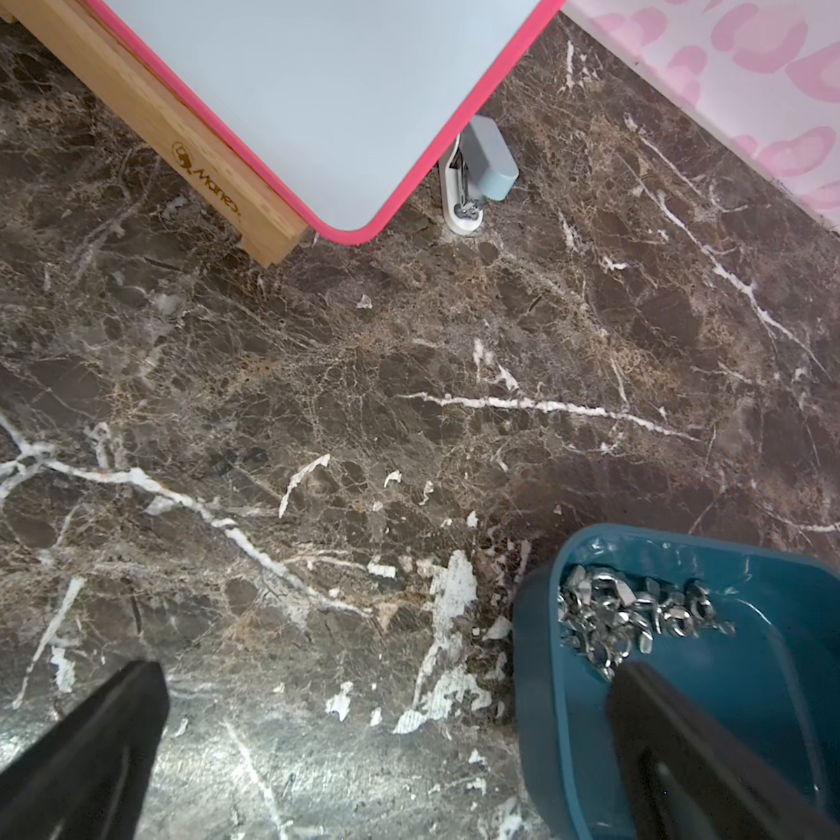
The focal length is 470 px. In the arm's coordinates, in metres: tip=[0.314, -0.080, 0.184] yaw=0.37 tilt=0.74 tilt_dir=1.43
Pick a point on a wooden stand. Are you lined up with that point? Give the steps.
Wooden stand: pixel (254, 199)
Spot straight below the gripper: (255, 572)
Error right in the image ≈ -0.016 m
Error up in the image ≈ 0.157 m
Image right, in the arm's axes = (cos(yaw), sin(yaw)) = (cos(0.37), sin(0.37)) = (0.932, 0.362)
Image up, in the arm's axes = (-sin(yaw), cos(yaw)) = (-0.362, 0.932)
Move = error right × image right + error up × image up = -0.016 × (0.932, 0.362) + 0.157 × (-0.362, 0.932) = (-0.072, 0.141) m
New position = tip + move = (0.314, -0.080) + (-0.072, 0.141) = (0.242, 0.061) m
Length of the move = √((-0.072)² + 0.141²) = 0.158 m
Lined up (within 0.02 m)? 0.158 ≥ 0.02, so no
